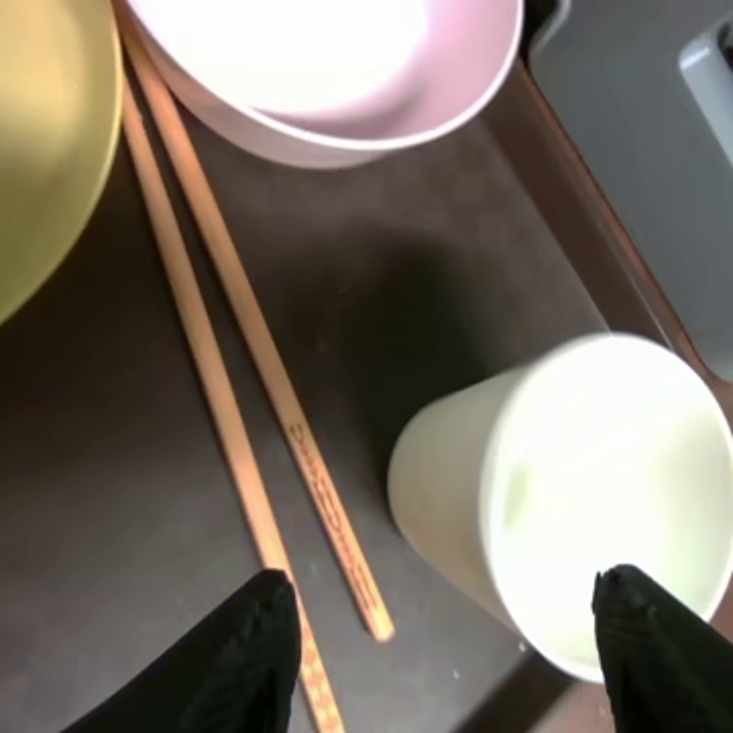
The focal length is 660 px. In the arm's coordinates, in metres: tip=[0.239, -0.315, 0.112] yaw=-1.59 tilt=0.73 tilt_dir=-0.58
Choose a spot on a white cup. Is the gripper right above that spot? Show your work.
White cup: pixel (565, 469)
Spot straight below the gripper: (270, 530)
Offset right in the picture ≈ 0.080 m
Offset up in the picture ≈ 0.019 m
Picture right, in the arm's axes = (cos(yaw), sin(yaw)) = (cos(-1.59), sin(-1.59)) = (-0.019, -1.000)
Picture up, in the arm's axes = (-sin(yaw), cos(yaw)) = (1.000, -0.019)
Move = offset right × picture right + offset up × picture up = 0.080 × (-0.019, -1.000) + 0.019 × (1.000, -0.019) = (0.017, -0.080) m
Goal = tip + move = (0.239, -0.315) + (0.017, -0.080) = (0.256, -0.395) m
Distance to move = √(0.017² + (-0.080)²) = 0.082 m
Lined up (within 0.02 m)? 0.082 ≥ 0.02, so no
